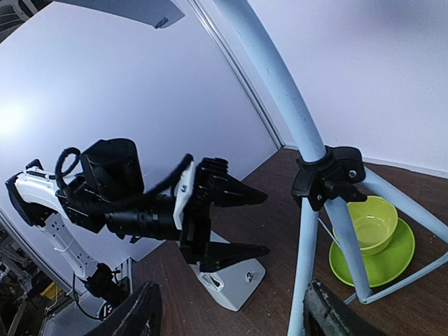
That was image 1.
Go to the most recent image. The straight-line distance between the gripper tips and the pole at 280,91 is 11.8 centimetres.
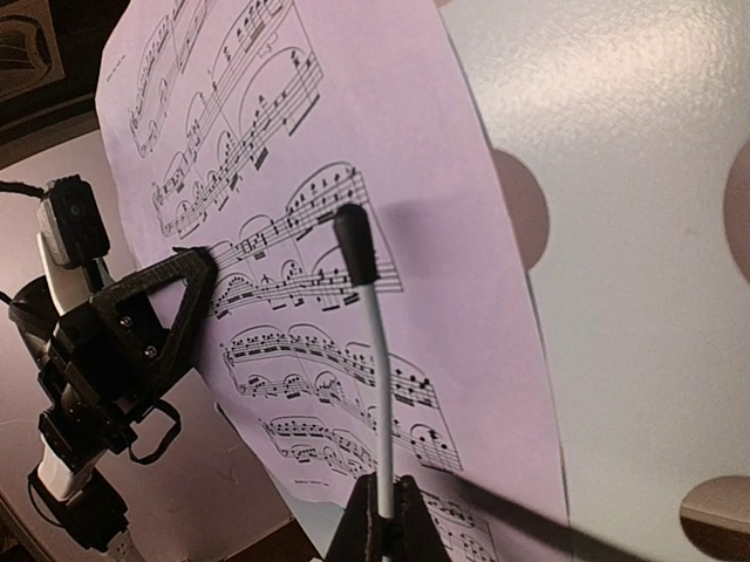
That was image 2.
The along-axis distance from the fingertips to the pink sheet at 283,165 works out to 4.8 centimetres.
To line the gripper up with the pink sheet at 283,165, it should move 2.9 centimetres to the left and 7.3 centimetres up.
